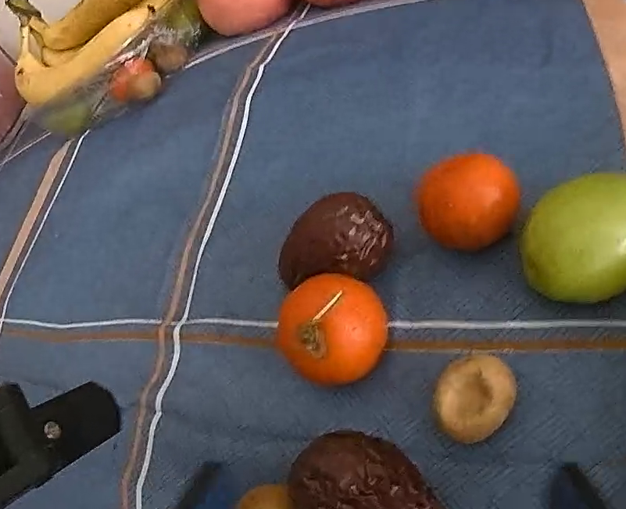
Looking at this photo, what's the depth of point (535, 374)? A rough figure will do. About 0.13 m
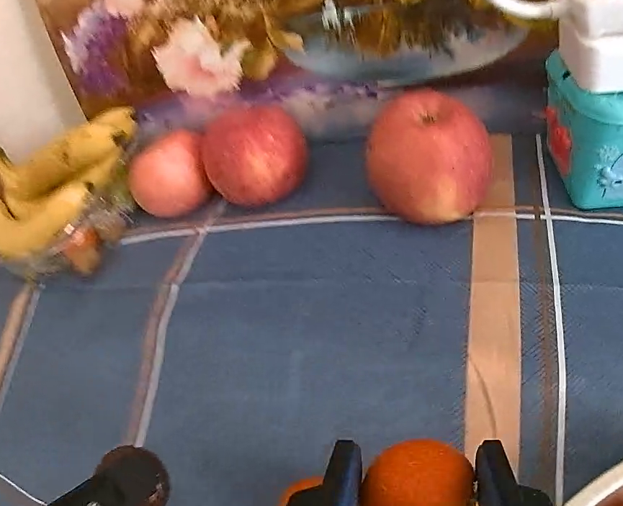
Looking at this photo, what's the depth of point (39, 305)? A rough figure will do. About 0.37 m
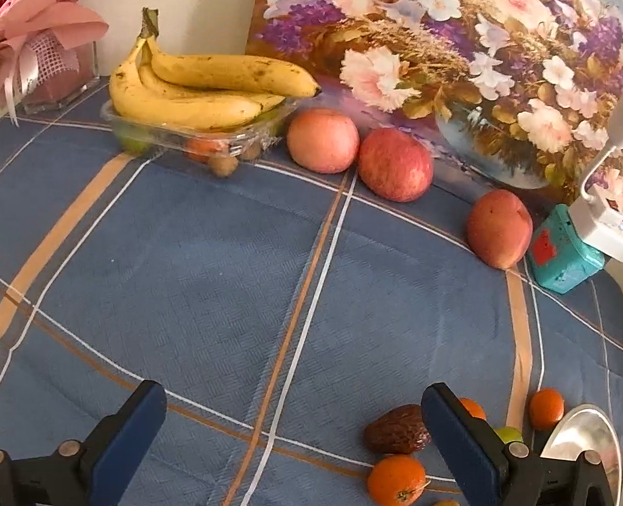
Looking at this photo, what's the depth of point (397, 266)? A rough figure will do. About 0.25 m
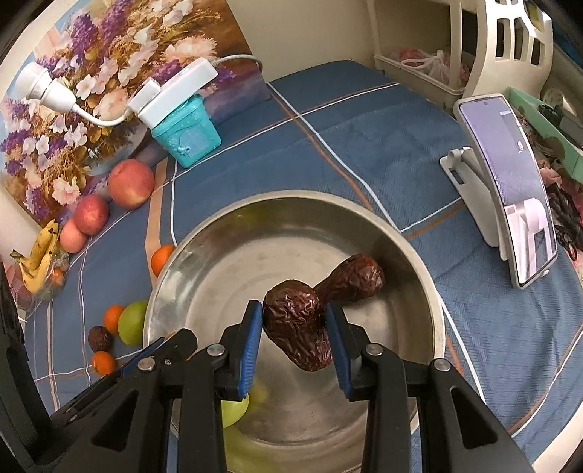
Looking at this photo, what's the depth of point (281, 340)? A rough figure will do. About 0.11 m
